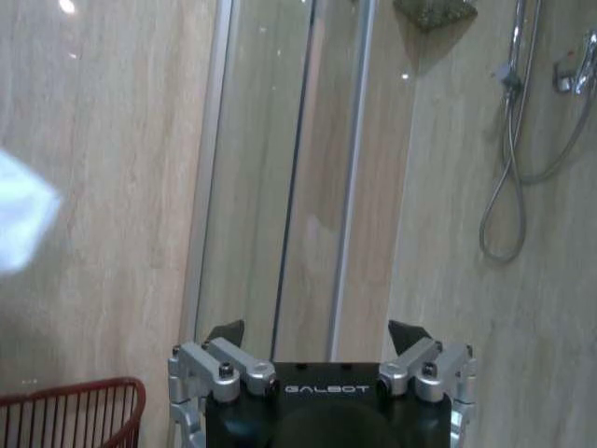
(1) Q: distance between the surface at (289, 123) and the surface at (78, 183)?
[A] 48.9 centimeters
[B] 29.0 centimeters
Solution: A
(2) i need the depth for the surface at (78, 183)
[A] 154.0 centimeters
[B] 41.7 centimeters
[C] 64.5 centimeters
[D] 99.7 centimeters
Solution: C
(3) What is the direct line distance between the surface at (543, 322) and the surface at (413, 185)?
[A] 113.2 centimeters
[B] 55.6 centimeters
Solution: B
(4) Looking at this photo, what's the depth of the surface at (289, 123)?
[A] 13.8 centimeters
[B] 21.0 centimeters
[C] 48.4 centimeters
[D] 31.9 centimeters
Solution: C
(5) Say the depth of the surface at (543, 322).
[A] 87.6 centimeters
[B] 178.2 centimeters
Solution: A
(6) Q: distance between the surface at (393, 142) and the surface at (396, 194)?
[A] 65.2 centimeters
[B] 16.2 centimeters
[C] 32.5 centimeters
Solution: B
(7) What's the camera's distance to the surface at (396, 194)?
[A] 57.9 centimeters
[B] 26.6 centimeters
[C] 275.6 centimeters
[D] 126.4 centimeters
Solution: D
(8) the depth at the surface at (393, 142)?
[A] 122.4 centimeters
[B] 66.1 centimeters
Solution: A
